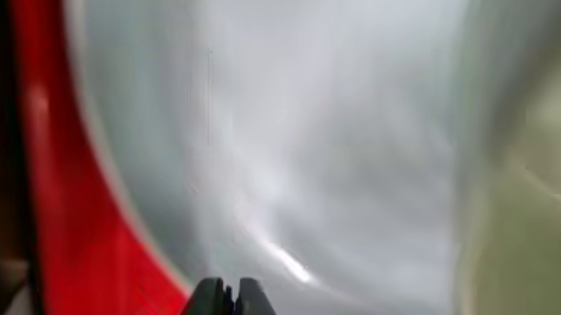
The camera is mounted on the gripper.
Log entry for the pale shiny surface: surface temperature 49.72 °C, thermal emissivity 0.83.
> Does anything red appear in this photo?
Yes, there is something red in the photo.
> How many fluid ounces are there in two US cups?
There are 16 US fluid ounces in two US cups.
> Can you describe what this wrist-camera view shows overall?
The view is a blurry close-up of a smooth, shiny, whitish-grey surface with a curved edge, bordered by a bright red area on the left. A pale yellowish-green area is on the right, and the dark tips of a gripper show at the bottom.
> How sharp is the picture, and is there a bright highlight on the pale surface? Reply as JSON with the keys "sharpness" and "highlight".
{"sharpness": "blurry", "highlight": true}
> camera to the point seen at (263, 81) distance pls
The point seen at (263, 81) lies at roughly 10.5 centimeters from the camera.
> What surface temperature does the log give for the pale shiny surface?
49.72 °C
